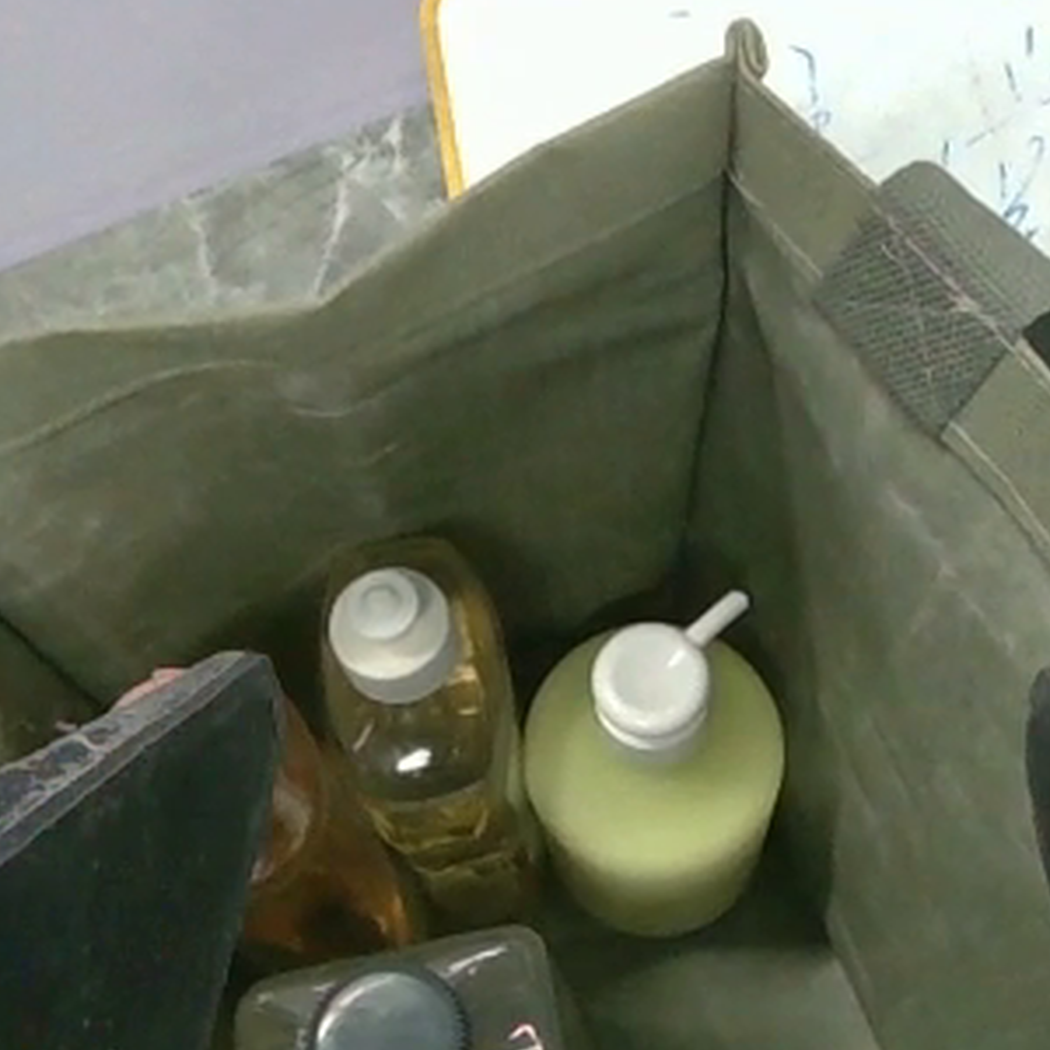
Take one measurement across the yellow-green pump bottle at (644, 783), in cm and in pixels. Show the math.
Physical size ≈ 7.4 cm
Edges: (538, 817), (785, 739)
Apparent size = √((785 − 538)² + (817 − 739)²) = 259 px
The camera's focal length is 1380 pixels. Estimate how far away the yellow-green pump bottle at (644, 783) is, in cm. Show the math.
Distance from the camera = focal length × physical size / apparent size = 1380 × 7.4 / 259 = 39.4 cm
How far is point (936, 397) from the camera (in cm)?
26.1
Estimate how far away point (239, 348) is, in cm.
26.1
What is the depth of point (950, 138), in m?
0.525
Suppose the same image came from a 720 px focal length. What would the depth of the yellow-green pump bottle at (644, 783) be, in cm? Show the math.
Distance from the camera = focal length × physical size / apparent size = 720 × 7.4 / 259 = 20.6 cm
